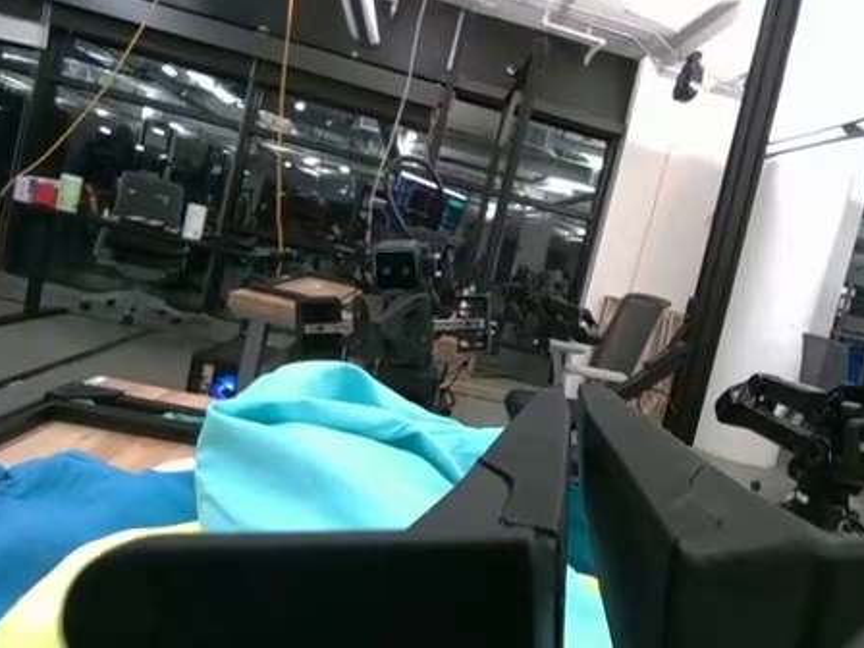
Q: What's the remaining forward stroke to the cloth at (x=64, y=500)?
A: Measured along the approach axis, the fingertips are short of the cloth at (x=64, y=500) by 21.9 centimeters.
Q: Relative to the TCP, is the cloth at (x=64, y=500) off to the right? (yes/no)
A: No.
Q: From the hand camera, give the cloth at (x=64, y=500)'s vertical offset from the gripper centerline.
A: From the hand camera's perspective, the cloth at (x=64, y=500) is offset from the gripper centerline by 18.6 centimeters down.
